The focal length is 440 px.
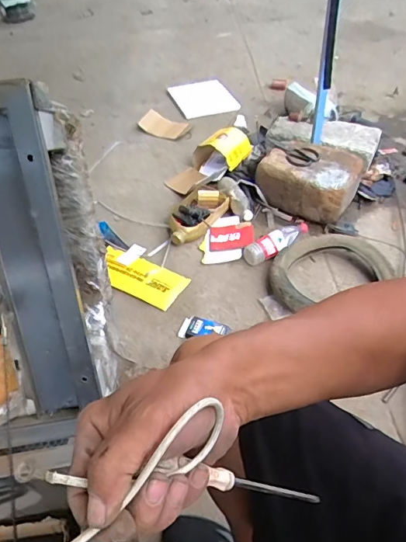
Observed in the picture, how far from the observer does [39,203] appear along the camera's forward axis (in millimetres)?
355

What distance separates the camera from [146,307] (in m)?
1.271

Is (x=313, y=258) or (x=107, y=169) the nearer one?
(x=313, y=258)

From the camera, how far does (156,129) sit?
1.832 m

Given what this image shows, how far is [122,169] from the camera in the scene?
1710 mm

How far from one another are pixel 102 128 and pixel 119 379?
5.155 ft

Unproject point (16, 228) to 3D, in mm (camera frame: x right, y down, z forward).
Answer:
(-153, -35, 363)

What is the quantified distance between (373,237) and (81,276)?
1.070 m

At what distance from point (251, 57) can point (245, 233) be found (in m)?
1.090

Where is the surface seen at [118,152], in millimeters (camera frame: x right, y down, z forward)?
(-337, -471, 1767)

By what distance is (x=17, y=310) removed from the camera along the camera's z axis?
0.392 meters

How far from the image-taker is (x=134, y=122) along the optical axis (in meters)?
1.865

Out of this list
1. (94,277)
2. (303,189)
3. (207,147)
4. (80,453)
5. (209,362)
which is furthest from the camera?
(207,147)

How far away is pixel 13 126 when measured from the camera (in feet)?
1.115

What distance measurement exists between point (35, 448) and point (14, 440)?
0.81 inches

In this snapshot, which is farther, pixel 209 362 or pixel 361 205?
pixel 361 205

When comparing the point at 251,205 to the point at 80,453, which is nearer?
the point at 80,453

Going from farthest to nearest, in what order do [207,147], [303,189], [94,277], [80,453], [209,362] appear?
[207,147] → [303,189] → [94,277] → [209,362] → [80,453]

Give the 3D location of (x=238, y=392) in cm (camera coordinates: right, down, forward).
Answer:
(2.5, 8.5, 30.5)

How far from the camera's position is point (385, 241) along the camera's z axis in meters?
1.356

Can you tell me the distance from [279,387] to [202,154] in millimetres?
1411

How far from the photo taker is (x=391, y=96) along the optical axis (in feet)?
5.701

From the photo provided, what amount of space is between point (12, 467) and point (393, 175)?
1.505m
